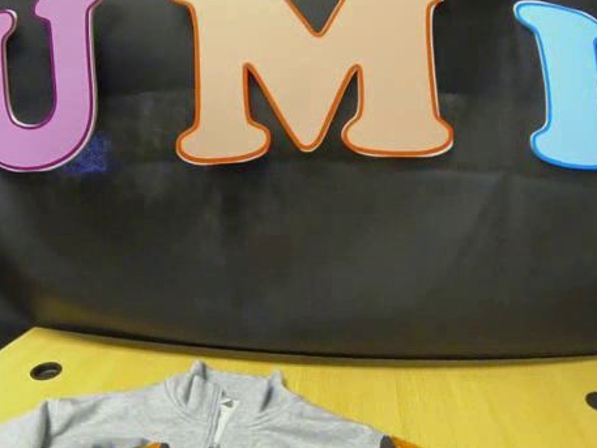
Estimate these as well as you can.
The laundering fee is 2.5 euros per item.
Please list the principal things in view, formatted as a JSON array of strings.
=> ["large colourful letters", "black backdrop", "yellow table", "grey garment"]
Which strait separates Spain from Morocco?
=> The Strait of Gibraltar separates Spain from Morocco.
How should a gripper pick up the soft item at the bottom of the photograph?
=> Pinch the fabric gently and lift slowly.
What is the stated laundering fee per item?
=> The laundering fee is 2.5 euros per item.
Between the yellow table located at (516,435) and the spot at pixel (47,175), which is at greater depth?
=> the spot at pixel (47,175)
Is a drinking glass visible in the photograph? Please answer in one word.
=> No
